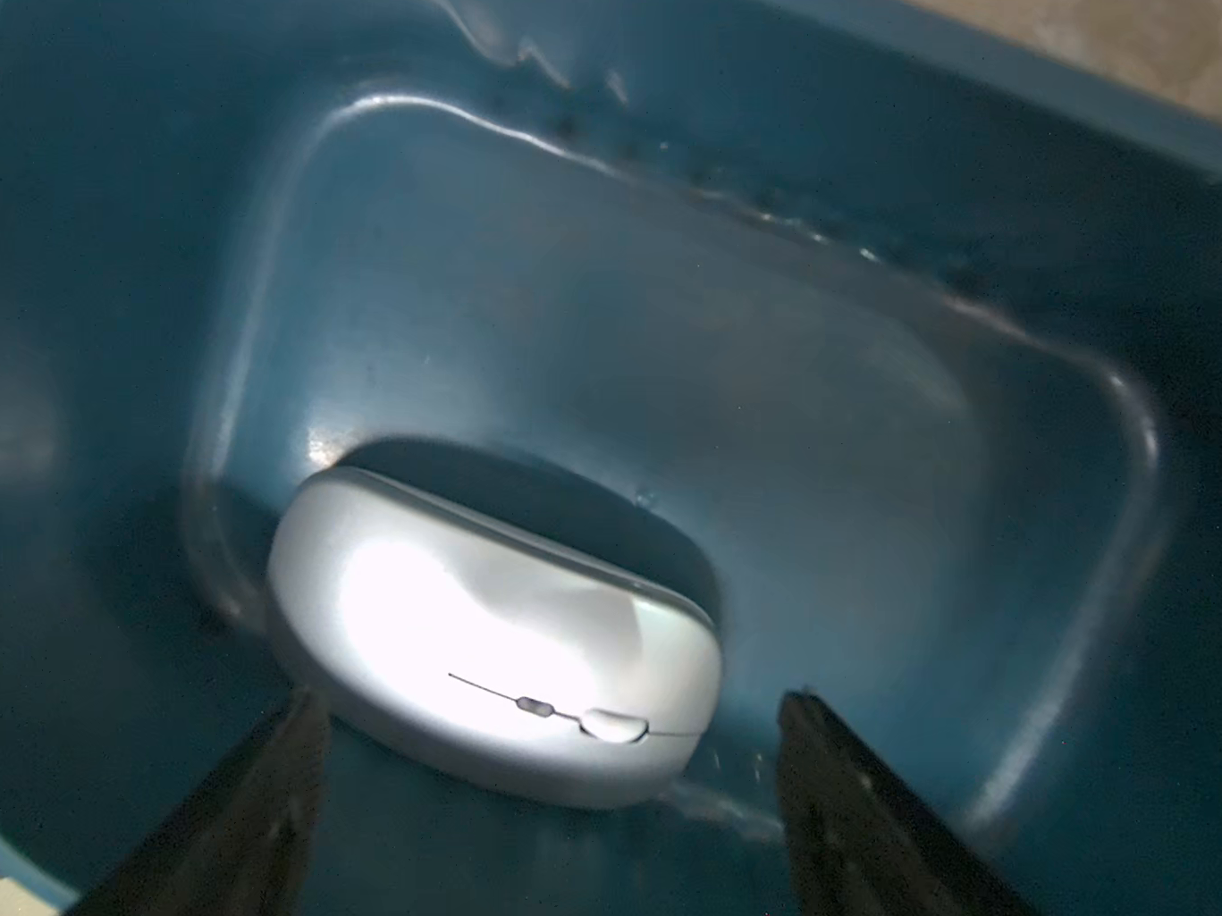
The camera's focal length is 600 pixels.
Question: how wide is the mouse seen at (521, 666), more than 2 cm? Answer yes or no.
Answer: yes

